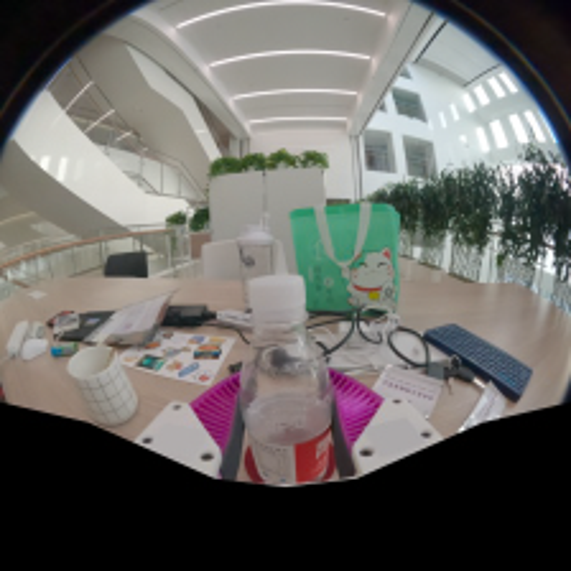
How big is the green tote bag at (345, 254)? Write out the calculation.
Actual size ≈ 22.8 cm
Endpoints: (345, 207), (345, 309)
Size in the image = 309 - 207 = 102 px
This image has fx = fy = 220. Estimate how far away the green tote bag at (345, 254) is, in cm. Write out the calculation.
Depth = focal length · actual size / size in the image = 220 · 22.8 / 102 = 49.2 cm
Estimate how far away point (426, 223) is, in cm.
301.5
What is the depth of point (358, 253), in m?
0.46
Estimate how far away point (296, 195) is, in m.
2.64
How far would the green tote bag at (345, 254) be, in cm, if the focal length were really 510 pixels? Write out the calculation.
Depth = focal length · actual size / size in the image = 510 · 22.8 / 102 = 114.0 cm
